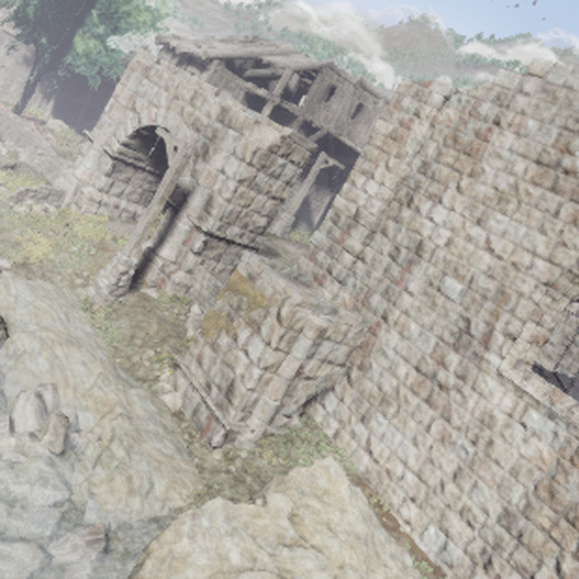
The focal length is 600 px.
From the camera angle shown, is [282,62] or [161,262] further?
[282,62]

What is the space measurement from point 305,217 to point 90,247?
1767 cm

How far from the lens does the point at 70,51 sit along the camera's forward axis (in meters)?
34.0

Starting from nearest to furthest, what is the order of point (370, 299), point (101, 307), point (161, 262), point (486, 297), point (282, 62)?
point (486, 297) < point (370, 299) < point (101, 307) < point (161, 262) < point (282, 62)

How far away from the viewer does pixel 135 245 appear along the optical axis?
52.8 feet

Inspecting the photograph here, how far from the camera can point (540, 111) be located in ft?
42.1

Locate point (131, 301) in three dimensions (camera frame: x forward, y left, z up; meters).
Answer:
(16.59, 4.42, -0.27)

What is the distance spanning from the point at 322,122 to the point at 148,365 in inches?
743

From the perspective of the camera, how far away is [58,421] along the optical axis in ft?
38.1

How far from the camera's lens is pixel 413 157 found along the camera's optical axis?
14.2 meters

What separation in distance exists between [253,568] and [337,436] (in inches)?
219

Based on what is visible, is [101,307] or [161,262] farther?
[161,262]

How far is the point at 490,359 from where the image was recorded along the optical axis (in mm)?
12866

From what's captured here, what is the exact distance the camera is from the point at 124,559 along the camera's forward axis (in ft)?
33.8

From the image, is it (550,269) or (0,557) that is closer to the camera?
(0,557)

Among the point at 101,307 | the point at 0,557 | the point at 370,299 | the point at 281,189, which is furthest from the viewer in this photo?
the point at 281,189

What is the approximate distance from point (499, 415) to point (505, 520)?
1751 millimetres

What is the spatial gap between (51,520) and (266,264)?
6707mm

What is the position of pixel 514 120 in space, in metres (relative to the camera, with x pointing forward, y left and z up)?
(13.10, -4.82, 3.73)

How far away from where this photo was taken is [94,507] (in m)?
10.7

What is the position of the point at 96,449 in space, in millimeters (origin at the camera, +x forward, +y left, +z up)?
(11642, 3674, -2901)

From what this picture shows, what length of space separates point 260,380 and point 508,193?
21.3 ft

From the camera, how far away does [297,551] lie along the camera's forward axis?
9565 millimetres
